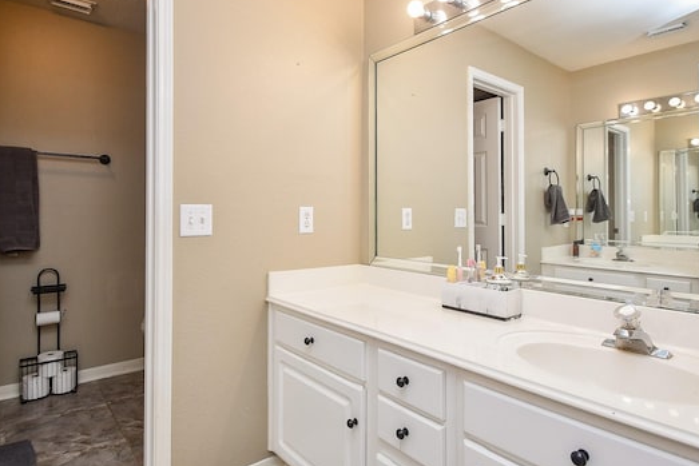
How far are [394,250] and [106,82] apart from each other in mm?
2437

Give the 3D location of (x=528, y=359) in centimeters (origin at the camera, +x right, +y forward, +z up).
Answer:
(51, 122, -36)

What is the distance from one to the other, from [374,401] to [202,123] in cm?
121

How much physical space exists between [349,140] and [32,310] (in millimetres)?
2345

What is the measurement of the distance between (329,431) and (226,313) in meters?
0.62

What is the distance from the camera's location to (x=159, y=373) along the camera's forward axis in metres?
1.58

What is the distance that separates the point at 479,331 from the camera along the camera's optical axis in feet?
4.25

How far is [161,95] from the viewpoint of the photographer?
1548mm

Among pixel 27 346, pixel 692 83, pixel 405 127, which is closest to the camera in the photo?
pixel 692 83

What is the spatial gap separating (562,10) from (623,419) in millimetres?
1338

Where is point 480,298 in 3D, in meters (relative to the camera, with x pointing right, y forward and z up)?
(0.46, 1.49, -0.23)

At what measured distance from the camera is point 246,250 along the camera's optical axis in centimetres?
179

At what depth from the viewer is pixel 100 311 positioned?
3.00 meters

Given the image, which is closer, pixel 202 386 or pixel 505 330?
pixel 505 330

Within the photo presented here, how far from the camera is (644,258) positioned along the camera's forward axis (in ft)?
4.24

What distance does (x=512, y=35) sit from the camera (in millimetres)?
1609

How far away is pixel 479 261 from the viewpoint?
5.63 feet

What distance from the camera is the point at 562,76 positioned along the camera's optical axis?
1.48m

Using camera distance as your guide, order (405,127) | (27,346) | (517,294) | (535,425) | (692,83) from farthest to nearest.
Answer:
(27,346), (405,127), (517,294), (692,83), (535,425)

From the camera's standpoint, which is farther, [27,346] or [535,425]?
[27,346]

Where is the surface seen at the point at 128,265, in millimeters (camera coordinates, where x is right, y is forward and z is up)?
(-1615, 3089, -233)

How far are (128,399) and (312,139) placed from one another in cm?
203
